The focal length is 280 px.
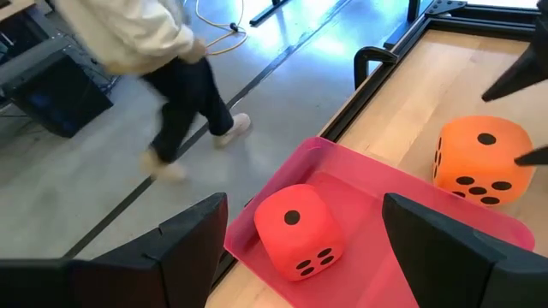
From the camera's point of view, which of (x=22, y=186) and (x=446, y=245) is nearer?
(x=446, y=245)

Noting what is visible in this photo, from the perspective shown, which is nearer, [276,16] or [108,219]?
[108,219]

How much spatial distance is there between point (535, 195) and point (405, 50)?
0.360 m

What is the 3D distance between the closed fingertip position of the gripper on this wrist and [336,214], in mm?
285

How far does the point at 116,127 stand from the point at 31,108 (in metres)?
0.566

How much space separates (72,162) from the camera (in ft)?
6.740

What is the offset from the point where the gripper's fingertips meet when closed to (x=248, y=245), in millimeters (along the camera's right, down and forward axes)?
(-45, 92, 241)

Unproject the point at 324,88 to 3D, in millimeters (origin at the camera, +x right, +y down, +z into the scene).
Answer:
(339, -481, 1948)

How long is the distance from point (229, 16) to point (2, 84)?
2121 mm

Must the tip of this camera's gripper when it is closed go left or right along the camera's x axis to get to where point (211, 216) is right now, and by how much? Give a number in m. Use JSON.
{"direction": "left", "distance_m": 0.031}

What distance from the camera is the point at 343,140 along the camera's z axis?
47.2 cm

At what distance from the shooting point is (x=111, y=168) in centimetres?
191.7

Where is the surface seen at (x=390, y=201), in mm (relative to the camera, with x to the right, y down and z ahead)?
(41, 16, 101)

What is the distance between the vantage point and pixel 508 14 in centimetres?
55.2

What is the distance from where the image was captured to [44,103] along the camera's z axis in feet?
6.810

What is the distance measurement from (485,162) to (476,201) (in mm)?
60

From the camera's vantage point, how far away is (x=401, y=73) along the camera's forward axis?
1.815ft

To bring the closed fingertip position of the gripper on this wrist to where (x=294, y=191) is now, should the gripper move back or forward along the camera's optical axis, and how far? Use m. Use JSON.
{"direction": "forward", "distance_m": 0.202}

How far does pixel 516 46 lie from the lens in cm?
51.3

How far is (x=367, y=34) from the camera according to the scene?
7.422ft

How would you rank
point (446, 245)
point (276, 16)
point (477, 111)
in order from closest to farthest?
1. point (446, 245)
2. point (477, 111)
3. point (276, 16)

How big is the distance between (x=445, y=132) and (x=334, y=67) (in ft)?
6.101

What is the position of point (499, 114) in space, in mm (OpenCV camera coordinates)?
(347, -67, 428)

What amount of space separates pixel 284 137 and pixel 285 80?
59.4 centimetres

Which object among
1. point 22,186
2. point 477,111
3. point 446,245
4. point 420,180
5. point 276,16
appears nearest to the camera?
point 446,245

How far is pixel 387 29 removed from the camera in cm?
224.8
